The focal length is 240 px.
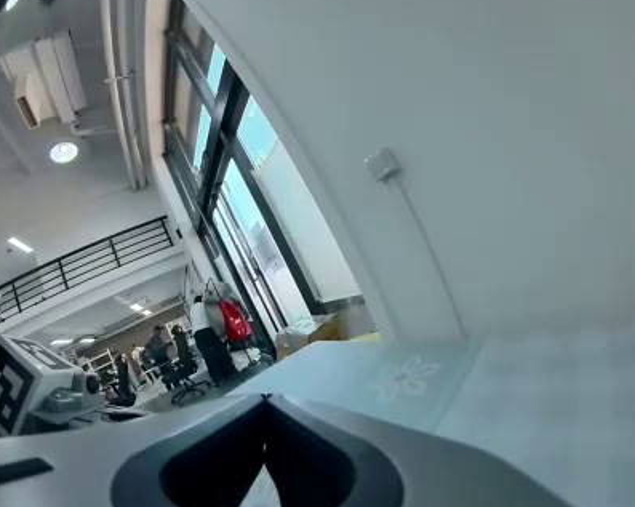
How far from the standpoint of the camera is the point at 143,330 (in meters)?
3.620

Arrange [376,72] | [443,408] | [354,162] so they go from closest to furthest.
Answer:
1. [443,408]
2. [376,72]
3. [354,162]

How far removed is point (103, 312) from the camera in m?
3.327

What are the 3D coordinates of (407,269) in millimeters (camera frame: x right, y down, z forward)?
(335, 56, 901)

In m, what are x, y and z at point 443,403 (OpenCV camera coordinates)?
(0.214, 0.235, 0.340)

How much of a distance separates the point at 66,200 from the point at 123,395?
13.020 feet

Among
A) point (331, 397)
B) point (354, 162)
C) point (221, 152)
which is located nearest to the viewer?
point (331, 397)

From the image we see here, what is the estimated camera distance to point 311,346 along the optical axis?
1.023 meters

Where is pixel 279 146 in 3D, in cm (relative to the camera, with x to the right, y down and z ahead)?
(-26.3, -79.7, 172.0)

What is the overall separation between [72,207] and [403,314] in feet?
18.729

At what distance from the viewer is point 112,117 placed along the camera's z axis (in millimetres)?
3322

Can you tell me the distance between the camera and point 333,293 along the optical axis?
6.339 feet

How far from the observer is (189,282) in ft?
13.690

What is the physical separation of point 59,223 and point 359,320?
18.158 feet

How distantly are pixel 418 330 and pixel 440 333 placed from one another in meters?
0.101

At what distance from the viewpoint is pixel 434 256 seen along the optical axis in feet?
2.615

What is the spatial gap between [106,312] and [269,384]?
4586 millimetres

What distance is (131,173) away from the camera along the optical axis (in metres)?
3.918

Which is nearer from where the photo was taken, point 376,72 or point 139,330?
point 376,72

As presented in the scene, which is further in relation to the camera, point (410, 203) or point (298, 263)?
point (298, 263)

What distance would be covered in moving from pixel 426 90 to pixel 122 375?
4.898 m

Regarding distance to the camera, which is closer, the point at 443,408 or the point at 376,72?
the point at 443,408

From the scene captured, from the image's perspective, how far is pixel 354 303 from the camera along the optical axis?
70.26 inches
